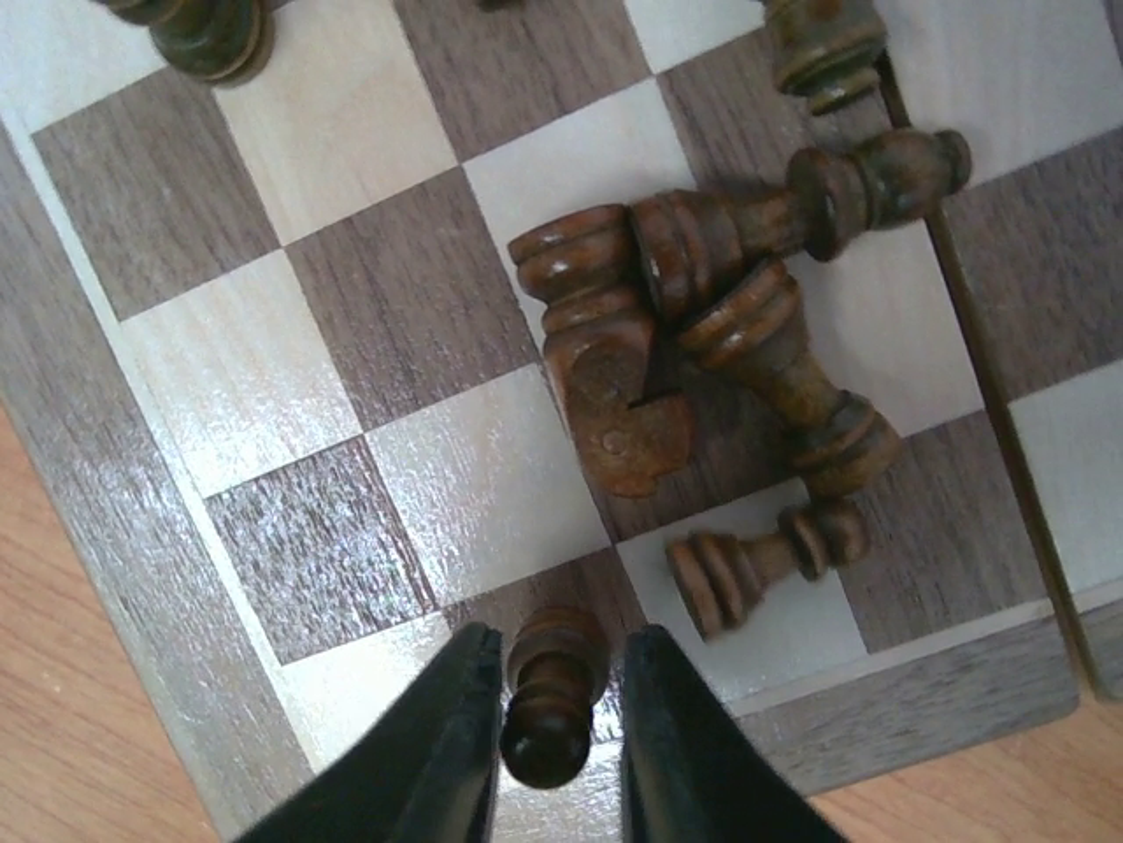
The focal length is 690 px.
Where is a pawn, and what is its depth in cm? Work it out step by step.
Position in the image: (558, 654)
Opposite edges: (515, 694), (595, 701)
Apparent size = sqrt((595 - 515)^2 + (701 - 694)^2) = 80 px
True size ≈ 1.1 cm
Depth = focal length * true size / apparent size = 690 * 1.1 / 80 = 9.5 cm
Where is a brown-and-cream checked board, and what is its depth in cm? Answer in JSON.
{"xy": [278, 399], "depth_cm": 10.7}
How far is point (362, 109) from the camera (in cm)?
9.9
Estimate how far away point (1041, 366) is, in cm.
9.7
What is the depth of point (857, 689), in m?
0.11
